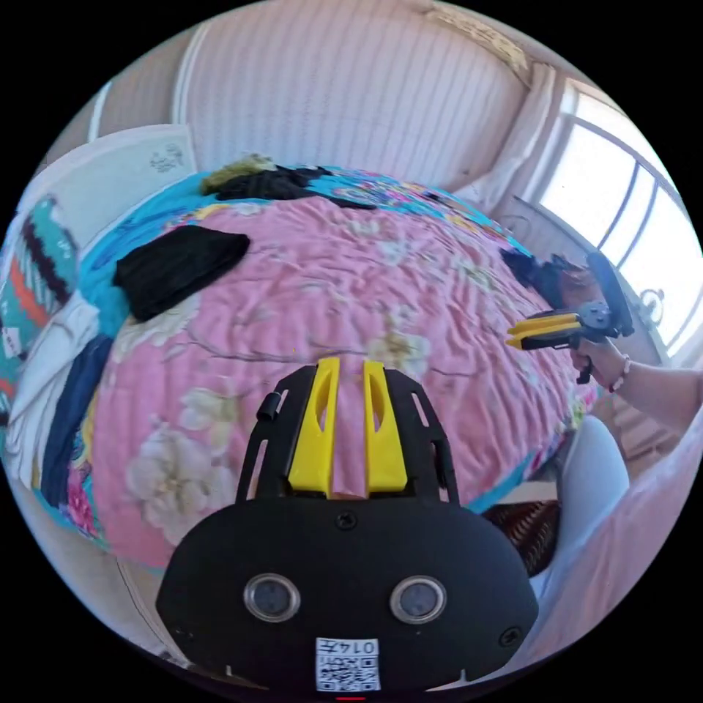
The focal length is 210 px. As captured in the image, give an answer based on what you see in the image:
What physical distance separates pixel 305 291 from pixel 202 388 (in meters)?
0.195

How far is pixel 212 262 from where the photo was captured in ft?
0.925

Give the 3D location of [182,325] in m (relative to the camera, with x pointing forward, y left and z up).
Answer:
(0.221, 0.233, 0.044)

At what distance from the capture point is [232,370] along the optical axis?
0.204 metres

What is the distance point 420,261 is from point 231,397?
1.526 feet

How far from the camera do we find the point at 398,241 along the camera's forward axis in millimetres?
465

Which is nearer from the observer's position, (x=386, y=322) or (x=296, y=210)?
(x=386, y=322)

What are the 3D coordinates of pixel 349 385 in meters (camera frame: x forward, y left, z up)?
(0.227, 0.004, -0.031)

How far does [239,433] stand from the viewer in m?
0.175

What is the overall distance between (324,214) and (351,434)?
0.566m

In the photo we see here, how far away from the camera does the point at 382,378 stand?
104mm

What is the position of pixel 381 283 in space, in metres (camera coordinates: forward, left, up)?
(0.352, -0.049, 0.134)

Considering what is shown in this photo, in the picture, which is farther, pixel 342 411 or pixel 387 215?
pixel 387 215

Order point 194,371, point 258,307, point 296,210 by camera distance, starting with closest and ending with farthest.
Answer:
point 194,371 → point 258,307 → point 296,210

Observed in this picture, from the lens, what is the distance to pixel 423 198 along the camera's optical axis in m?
0.967

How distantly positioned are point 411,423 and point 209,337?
25.1 cm

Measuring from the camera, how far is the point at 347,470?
0.584ft

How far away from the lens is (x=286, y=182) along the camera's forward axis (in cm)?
62.9

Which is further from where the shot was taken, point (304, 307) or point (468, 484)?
point (304, 307)

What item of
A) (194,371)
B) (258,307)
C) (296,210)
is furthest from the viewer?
(296,210)

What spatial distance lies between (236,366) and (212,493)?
13.3 cm

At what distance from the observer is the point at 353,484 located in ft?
0.566

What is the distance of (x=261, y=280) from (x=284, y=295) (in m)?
0.058
